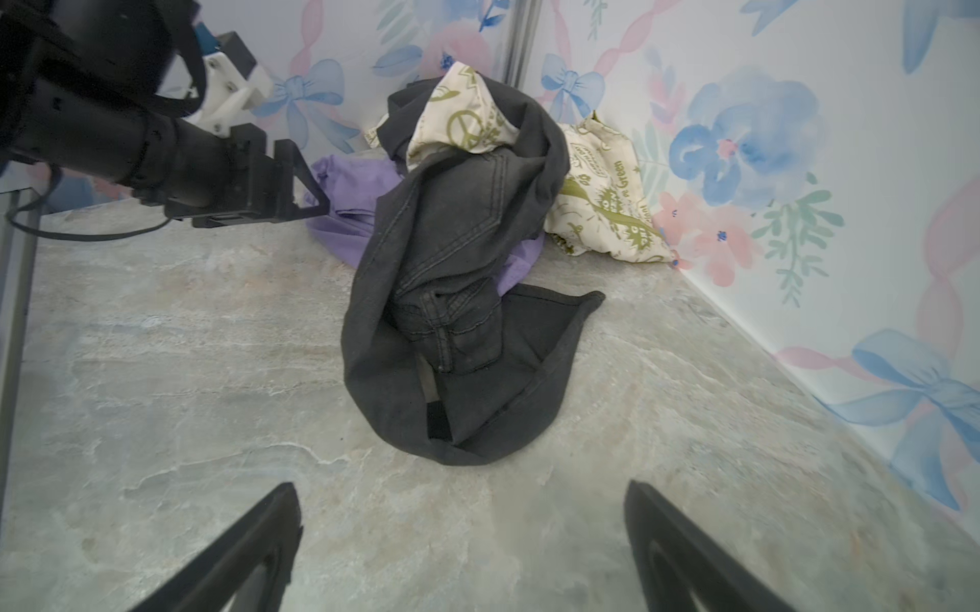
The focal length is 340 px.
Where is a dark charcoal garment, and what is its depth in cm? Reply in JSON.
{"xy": [467, 205], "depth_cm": 28.6}
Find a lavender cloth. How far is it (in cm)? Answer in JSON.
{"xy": [355, 181], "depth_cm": 43.1}
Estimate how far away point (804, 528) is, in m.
0.309
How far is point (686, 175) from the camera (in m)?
0.460
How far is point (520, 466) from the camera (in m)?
0.311
